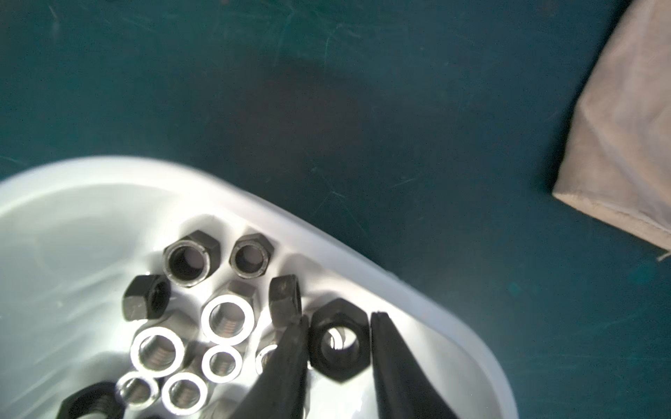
The distance between the lens and the spot at 245,130 is 4.6 inches.
The range offset of the spot at 611,319 beyond the spot at 163,92 is 1.4 inches.
From the lens, the spot at 224,221 is about 4.6 inches away.
The actual distance between the spot at 275,256 and the spot at 163,92 is close to 3.5 inches.
The distance from the camera to the spot at 267,298 is 4.7 inches.
The Euclidean distance from the spot at 570,191 to the spot at 611,319 measures 3.5 inches.
The camera sees the spot at 570,191 at a depth of 5.0 inches.
The range from the camera to the spot at 275,256 is 4.6 inches.
